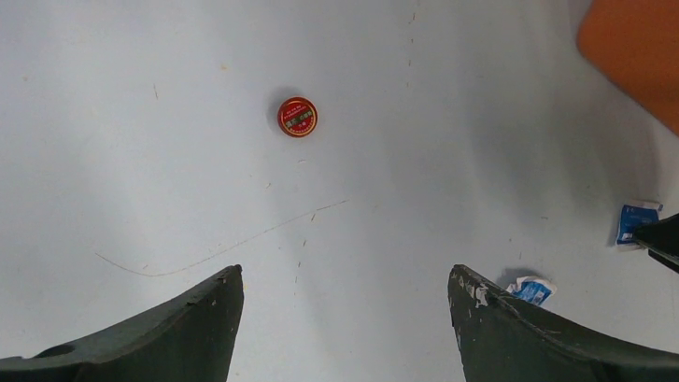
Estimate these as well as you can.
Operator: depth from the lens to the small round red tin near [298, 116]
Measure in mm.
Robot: about 264 millimetres
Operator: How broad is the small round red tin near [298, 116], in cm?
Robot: about 3 centimetres
